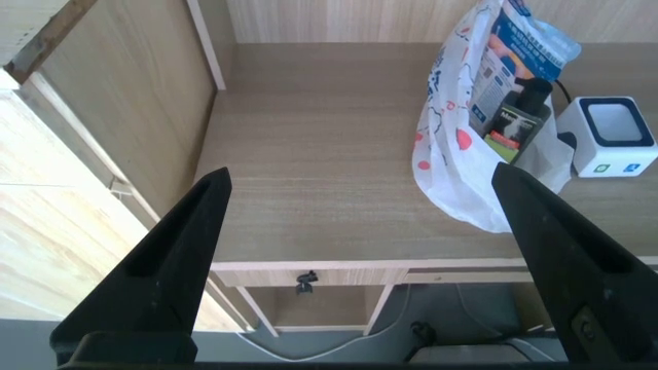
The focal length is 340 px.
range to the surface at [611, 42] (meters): 0.665
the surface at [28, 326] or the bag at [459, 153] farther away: surface at [28, 326]
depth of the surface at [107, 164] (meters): 0.339
